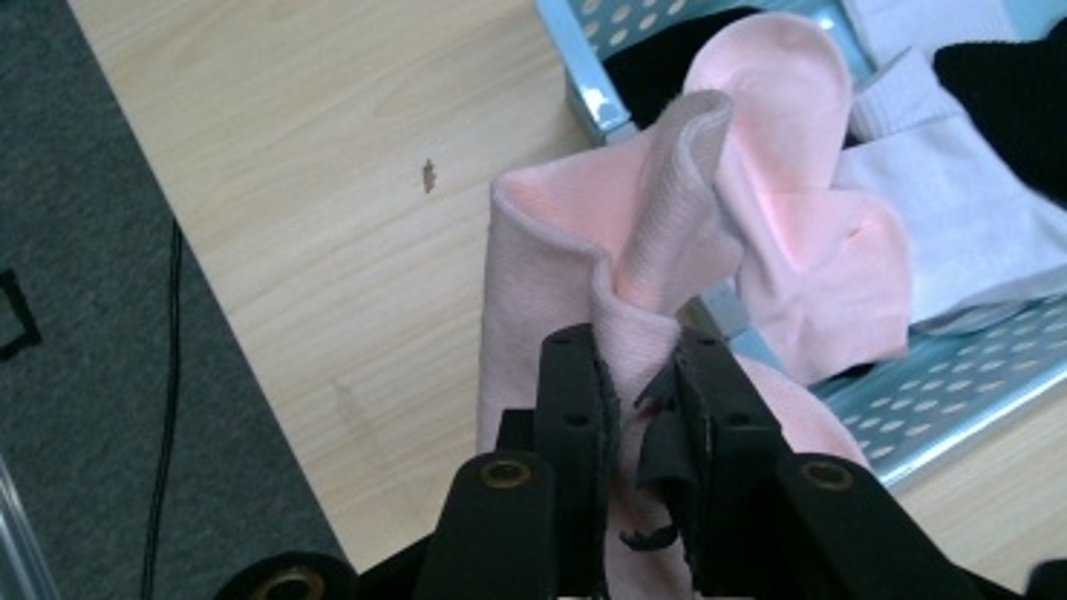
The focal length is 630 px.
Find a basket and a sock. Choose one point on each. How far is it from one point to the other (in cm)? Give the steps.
Basket: at (927, 396), depth ≈ 24.0 cm
Sock: at (999, 249), depth ≈ 26.1 cm
Offset across the image ≈ 7.4 cm
Depth offset = 26.1 − 24.0 = 2.1 cm
Distance = √(offset across the image² + depth offset²) = √(7.4² + 2.1²) = 7.7 cm
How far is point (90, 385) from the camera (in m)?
0.909
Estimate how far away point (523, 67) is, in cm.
29.7
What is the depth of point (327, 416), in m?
0.281
